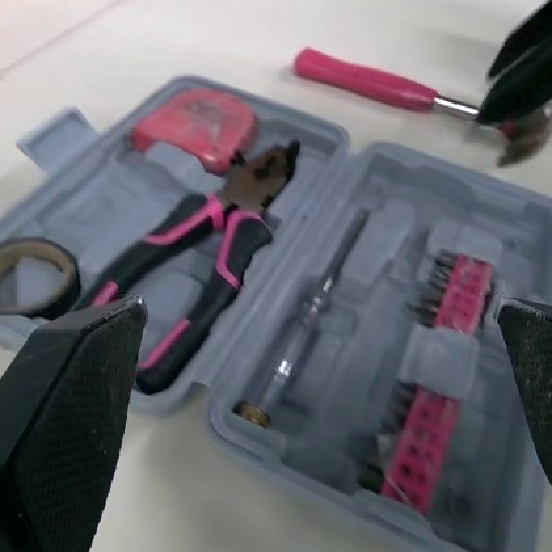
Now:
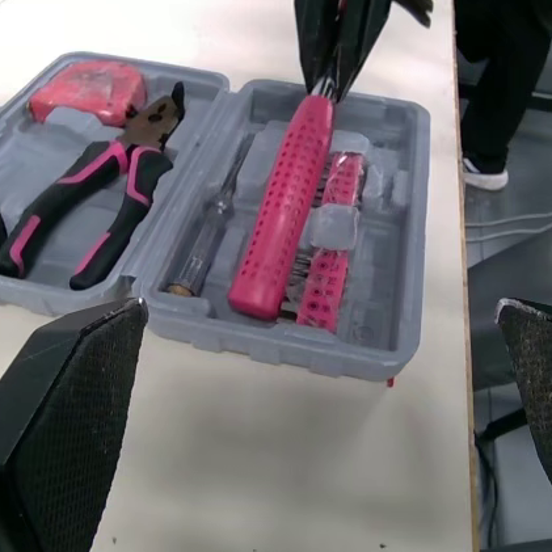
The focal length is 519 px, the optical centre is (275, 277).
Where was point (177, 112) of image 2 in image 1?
[287, 169]
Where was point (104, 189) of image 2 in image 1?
[194, 249]
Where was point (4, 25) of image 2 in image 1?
[123, 25]
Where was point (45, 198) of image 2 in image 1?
[127, 257]
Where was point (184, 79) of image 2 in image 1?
[300, 128]
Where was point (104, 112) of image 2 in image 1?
[207, 156]
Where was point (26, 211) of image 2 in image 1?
[105, 272]
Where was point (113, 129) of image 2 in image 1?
[214, 178]
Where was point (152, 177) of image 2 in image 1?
[247, 251]
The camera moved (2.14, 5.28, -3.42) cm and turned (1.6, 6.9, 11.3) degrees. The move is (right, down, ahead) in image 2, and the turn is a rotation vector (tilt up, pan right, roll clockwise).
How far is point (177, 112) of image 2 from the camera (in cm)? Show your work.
Match in image 1: (287, 169)
Lens distortion: small
Without the rotation = (287, 169) rotated by (-1.6, -6.9, -11.3) degrees = (205, 189)
Shift in y = 189 - 112 = 77 px
Pixels from centre = 189 - 277 = -88 px
Depth = (focal length * move down - pixels from centre * move ahead) / shift = (519 * 5.28 - (-88) * (-3.42)) / 77 = (2740.32 - 300.96) / 77 = 2439.36 / 77 = 31.7 cm
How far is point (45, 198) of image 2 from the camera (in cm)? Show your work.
Match in image 1: (127, 257)
Lens distortion: small
Without the rotation = (127, 257) rotated by (-1.6, -6.9, -11.3) degrees = (57, 308)
Shift in y = 308 - 198 = 110 px
Pixels from centre = 308 - 277 = 31 px
Depth = (focal length * move down - pixels from centre * move ahead) / shift = (519 * 5.28 - 31 * (-3.42)) / 110 = (2740.32 - (-106.02)) / 110 = 2846.34 / 110 = 25.9 cm
